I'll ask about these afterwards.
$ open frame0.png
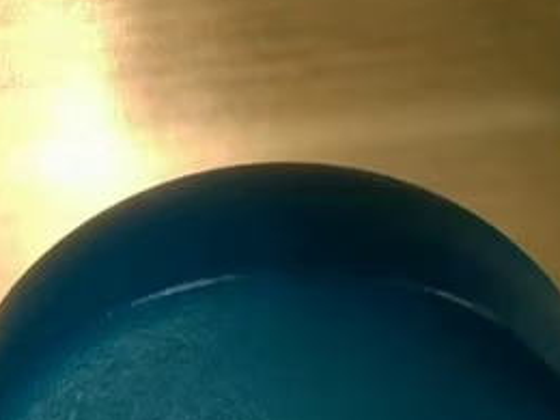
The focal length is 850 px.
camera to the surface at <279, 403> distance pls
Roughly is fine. about 74 millimeters
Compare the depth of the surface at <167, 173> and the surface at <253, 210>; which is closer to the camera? the surface at <253, 210>
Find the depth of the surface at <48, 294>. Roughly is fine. about 75 millimeters
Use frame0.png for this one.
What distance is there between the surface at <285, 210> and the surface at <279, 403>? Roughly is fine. about 16 millimeters
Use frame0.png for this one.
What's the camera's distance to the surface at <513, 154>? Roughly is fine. about 175 millimeters
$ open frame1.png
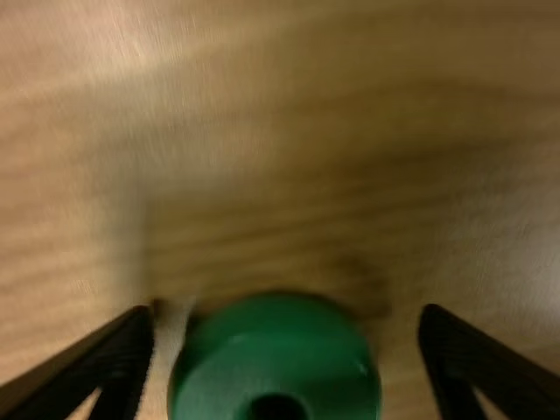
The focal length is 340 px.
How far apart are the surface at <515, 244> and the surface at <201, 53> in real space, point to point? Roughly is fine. about 99 millimeters
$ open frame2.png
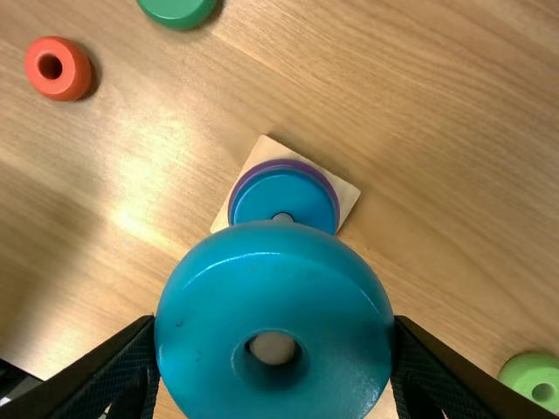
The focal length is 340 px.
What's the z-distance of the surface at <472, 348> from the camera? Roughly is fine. about 290 millimeters
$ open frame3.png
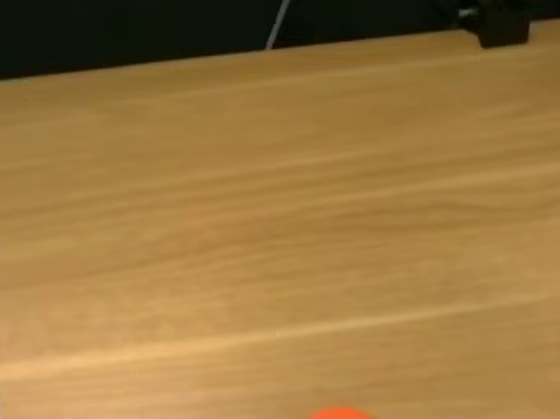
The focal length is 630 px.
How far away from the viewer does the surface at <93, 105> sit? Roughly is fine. about 546 millimeters
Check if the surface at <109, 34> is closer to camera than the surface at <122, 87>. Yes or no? no
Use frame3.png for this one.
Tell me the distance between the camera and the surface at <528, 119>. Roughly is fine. about 484 millimeters
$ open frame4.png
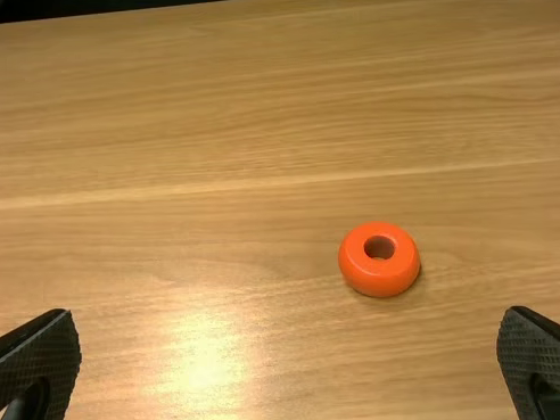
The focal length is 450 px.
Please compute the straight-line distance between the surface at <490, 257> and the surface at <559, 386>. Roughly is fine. about 201 millimeters
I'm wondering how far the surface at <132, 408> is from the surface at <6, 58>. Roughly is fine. about 461 millimeters
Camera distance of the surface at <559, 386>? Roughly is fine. about 67 millimeters
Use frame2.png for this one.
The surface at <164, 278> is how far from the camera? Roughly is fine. about 285 millimeters
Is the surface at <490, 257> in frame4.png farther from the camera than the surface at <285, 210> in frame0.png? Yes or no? yes
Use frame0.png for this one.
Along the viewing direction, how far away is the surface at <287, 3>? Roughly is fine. about 160 millimeters
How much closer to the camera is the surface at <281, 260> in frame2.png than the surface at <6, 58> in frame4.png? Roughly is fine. 424 millimeters
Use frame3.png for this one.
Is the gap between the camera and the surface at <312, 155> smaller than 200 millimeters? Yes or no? no
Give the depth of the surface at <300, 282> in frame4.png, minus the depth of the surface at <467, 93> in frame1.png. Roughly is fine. 169 millimeters
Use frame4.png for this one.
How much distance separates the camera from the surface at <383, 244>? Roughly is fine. about 247 millimeters
